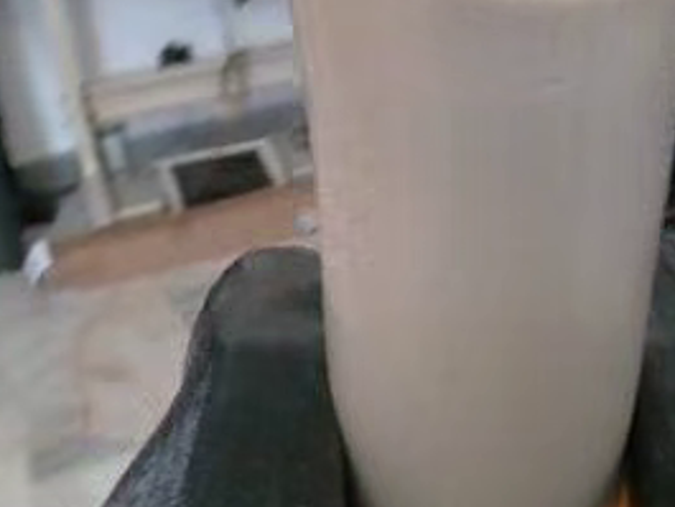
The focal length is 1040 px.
please estimate depth for the spot at (561, 492)
Give it in centimeters. Tell me briefly.
Depth: 6.6 cm.
Say the depth of the spot at (569, 324). Give it in centimeters. Tell me briefly.
I'd say 6.1 cm.
Depth estimate for the spot at (390, 459), please. Give it in centimeters. Tell me briefly.
That's 6.6 cm.
How far is the spot at (548, 500) from me, looking through this camera, in centimeters? Tell me briefly.
The spot at (548, 500) sits about 6.6 cm away.
What's the length of the vector from the spot at (548, 500) to the spot at (635, 286), in centimeters? Tell me briefly.
About 1.5 cm, straight-line.
Tell me the distance between the camera and the spot at (635, 286). Give it in centimeters. Tell me briefly.
Close to 6.2 cm.
